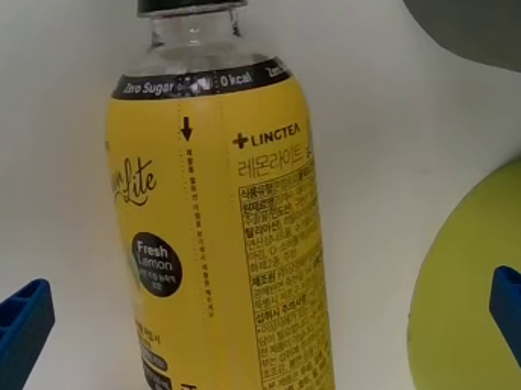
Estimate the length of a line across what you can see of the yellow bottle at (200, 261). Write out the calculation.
True size ≈ 5.7 cm
Edges: (131, 271), (320, 244)
Apparent size = √((320 - 131)² + (271 - 244)²) = 191 px
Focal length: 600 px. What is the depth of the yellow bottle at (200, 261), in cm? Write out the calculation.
Distance from the camera = focal length × true size / apparent size = 600 × 5.7 / 191 = 17.9 cm
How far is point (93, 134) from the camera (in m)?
0.201
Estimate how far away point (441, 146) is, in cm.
28.2
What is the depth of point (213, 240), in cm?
16.1
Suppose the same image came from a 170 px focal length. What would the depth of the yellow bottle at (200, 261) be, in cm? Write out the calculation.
Distance from the camera = focal length × true size / apparent size = 170 × 5.7 / 191 = 5.1 cm
